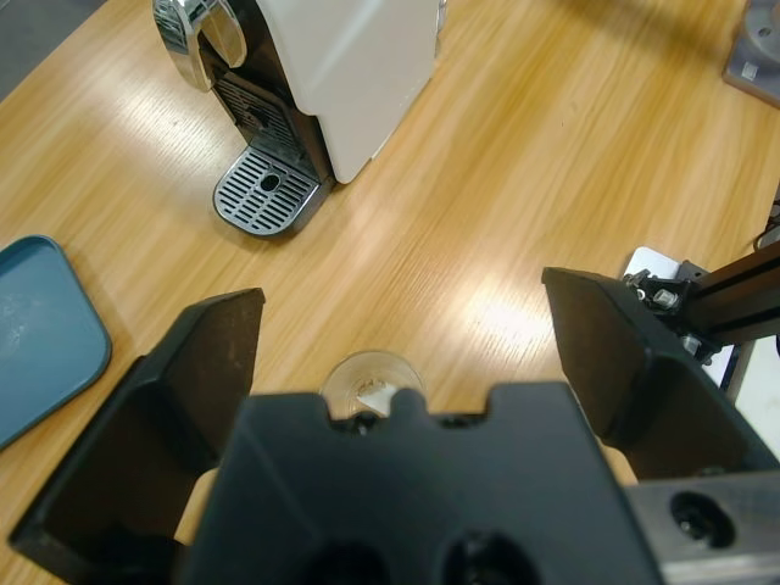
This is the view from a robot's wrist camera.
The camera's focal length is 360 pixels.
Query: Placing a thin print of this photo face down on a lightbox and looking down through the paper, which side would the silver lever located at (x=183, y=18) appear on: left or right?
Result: Right.
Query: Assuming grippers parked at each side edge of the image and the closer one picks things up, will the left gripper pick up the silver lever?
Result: Yes.
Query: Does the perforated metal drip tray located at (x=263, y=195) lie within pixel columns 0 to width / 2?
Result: Yes.
